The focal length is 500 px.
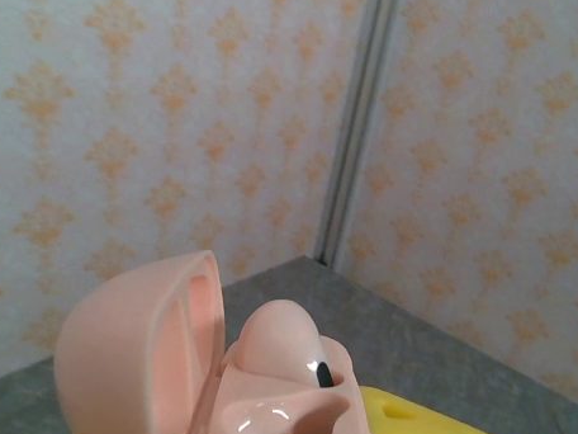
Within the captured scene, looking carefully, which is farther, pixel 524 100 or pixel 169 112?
pixel 524 100

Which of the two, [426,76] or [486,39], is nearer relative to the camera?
[486,39]

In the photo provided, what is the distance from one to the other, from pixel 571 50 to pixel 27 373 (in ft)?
2.361

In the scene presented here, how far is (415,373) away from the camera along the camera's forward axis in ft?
2.021

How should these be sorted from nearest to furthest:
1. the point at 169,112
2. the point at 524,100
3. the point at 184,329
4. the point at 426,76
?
1. the point at 184,329
2. the point at 169,112
3. the point at 524,100
4. the point at 426,76

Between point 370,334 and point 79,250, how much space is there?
1.278 feet

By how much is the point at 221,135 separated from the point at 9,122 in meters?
0.250

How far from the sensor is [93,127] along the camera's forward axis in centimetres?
48.0

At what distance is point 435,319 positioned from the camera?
2.608 ft

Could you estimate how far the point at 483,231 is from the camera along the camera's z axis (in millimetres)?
718

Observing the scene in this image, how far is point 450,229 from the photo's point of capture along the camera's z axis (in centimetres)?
75.0

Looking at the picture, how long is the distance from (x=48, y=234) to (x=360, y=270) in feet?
1.757

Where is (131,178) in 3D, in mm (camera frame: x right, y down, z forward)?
(-170, -42, 535)

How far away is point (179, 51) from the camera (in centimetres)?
52.1

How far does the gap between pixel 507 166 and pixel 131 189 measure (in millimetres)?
490

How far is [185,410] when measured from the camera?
0.062m

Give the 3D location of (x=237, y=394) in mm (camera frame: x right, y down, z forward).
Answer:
(-7, 23, 65)

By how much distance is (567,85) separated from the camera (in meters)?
0.618

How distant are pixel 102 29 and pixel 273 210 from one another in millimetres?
372

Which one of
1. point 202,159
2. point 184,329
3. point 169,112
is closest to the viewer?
point 184,329

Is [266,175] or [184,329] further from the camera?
[266,175]

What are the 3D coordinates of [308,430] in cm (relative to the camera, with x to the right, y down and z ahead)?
(0.3, 2.9, 6.6)

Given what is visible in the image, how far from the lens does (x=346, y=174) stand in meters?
0.823
